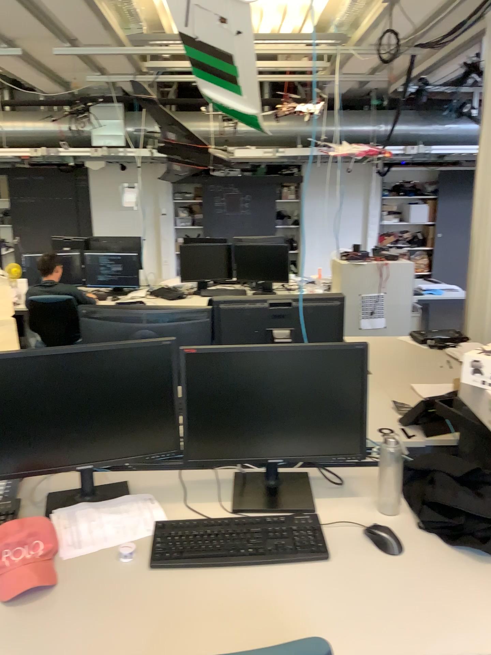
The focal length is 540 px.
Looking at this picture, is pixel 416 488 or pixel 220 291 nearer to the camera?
pixel 416 488

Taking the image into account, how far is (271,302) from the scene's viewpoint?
2.23 meters

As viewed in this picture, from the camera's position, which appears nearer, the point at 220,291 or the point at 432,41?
the point at 220,291

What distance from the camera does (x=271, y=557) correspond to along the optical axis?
1373 millimetres

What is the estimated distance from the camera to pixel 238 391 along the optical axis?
1603 millimetres

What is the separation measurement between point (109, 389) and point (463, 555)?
3.39ft

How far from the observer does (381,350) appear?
3.22 meters

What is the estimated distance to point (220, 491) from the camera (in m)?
1.70

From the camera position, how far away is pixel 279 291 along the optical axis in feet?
7.66

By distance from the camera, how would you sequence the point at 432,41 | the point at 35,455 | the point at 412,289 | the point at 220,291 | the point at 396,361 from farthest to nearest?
the point at 412,289, the point at 432,41, the point at 396,361, the point at 220,291, the point at 35,455

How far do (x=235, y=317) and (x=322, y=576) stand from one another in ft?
3.69

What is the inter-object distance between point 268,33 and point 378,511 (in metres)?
3.75

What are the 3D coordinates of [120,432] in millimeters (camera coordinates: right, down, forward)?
(-359, 324, 1572)

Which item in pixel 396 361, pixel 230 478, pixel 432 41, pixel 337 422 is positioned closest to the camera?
pixel 337 422

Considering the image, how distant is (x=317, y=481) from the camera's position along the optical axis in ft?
5.77

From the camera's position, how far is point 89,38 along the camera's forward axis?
4.09 m

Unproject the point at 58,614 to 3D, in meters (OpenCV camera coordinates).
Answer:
(-0.41, 0.65, 1.20)

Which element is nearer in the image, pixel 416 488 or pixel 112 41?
pixel 416 488

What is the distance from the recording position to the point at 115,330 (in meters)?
2.26

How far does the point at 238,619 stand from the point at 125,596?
10.6 inches

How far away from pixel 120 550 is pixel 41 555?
0.19 meters

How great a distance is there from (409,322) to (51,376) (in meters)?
3.65

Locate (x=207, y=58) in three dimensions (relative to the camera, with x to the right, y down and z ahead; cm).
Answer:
(-13, -92, 191)
